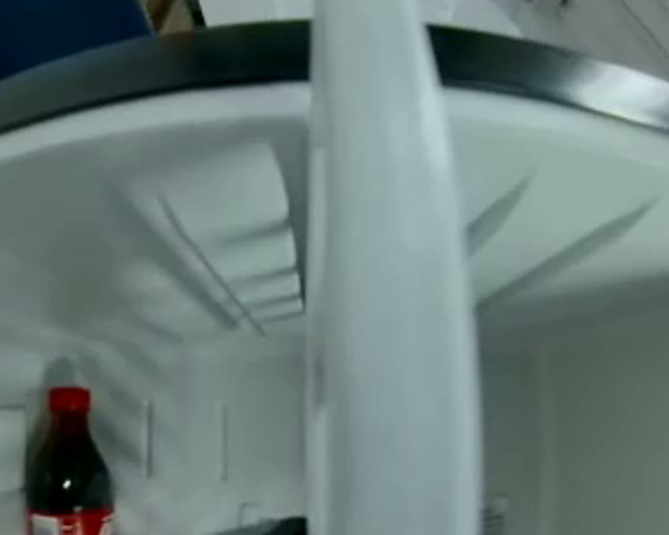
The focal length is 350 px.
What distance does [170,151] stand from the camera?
7.4 centimetres

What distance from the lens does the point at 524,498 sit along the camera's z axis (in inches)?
9.23

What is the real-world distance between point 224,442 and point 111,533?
11.8cm

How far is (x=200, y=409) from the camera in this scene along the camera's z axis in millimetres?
247

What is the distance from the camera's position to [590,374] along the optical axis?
20.9cm

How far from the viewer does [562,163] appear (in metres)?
0.084

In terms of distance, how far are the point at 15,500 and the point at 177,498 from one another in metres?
0.126

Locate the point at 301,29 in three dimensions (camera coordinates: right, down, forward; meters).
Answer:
(-0.006, -0.056, 0.078)

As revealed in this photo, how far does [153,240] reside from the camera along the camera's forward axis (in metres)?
0.108

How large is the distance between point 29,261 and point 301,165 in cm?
11.9

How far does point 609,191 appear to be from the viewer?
9.1cm

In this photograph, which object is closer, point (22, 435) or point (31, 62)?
point (22, 435)

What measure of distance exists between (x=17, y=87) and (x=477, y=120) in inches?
4.40

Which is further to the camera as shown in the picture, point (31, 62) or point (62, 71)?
point (31, 62)

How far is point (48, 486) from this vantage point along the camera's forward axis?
17.0 cm

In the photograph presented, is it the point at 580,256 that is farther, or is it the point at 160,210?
the point at 580,256

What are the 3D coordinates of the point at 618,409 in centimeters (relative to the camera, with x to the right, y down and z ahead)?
(17.8, 7.8, 17.8)

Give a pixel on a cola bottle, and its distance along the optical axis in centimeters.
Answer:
(73,486), 17.9 centimeters
